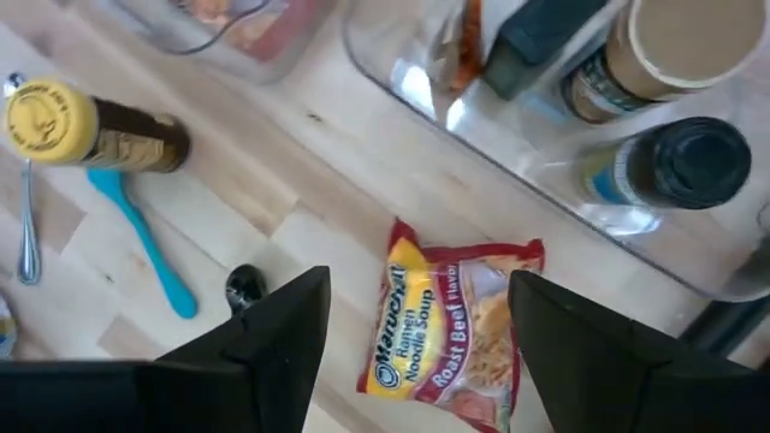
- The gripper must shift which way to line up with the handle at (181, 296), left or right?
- left
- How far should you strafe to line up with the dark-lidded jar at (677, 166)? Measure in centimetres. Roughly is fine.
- 13 centimetres to the right
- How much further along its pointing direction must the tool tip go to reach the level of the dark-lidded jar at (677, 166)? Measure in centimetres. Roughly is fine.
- 9 centimetres
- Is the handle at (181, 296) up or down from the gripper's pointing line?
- down
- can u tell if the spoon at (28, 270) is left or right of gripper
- left
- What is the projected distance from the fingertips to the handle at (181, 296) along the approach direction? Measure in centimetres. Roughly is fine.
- 19 centimetres
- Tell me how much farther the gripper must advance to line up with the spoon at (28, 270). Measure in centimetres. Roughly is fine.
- 22 centimetres
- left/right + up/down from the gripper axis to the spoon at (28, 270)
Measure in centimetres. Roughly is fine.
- 33 centimetres to the left, 11 centimetres down
